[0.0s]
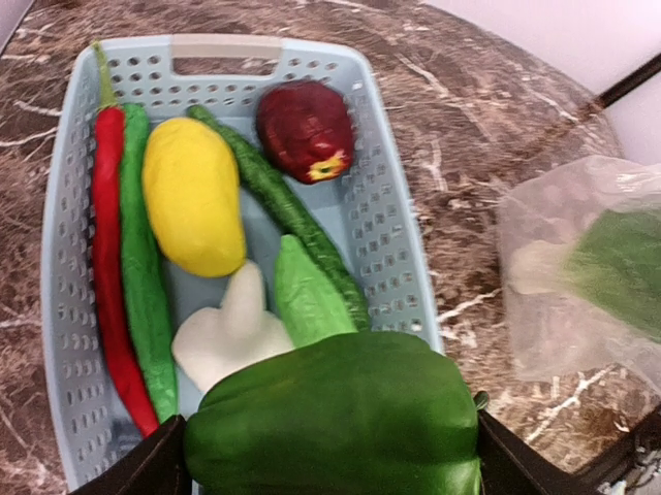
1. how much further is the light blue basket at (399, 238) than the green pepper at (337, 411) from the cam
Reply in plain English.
The light blue basket at (399, 238) is farther by 14.2 cm.
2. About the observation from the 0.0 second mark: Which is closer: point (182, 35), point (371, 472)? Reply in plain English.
Going with point (371, 472).
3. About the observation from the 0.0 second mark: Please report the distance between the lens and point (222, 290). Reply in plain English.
Depth: 24.2 cm.
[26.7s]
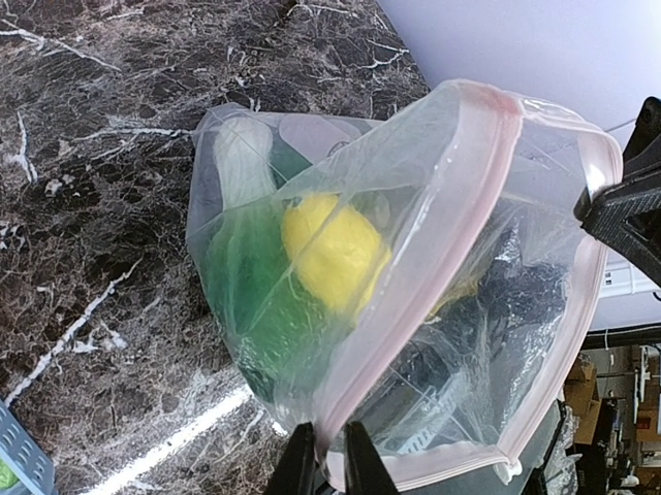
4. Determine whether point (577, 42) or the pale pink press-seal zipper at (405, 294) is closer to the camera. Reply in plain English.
The pale pink press-seal zipper at (405, 294) is in front.
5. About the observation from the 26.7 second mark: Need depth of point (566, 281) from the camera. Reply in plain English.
Approximately 13.8 cm.
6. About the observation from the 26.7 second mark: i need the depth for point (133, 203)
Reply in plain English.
It's 26.8 cm away.
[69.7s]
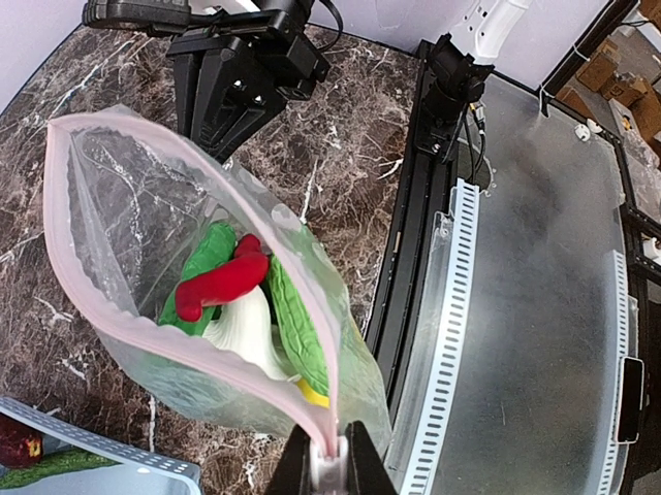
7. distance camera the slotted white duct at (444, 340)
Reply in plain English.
Close to 41.0 cm.
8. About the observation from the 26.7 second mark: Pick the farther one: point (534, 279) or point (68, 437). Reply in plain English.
That's point (68, 437).
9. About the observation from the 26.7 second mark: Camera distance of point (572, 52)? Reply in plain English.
About 43.2 cm from the camera.
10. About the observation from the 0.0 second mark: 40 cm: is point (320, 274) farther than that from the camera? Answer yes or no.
no
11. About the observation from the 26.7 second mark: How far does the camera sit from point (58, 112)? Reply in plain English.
Close to 23.5 cm.
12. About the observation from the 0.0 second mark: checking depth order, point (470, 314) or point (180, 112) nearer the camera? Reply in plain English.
Point (180, 112) is the nearer one.
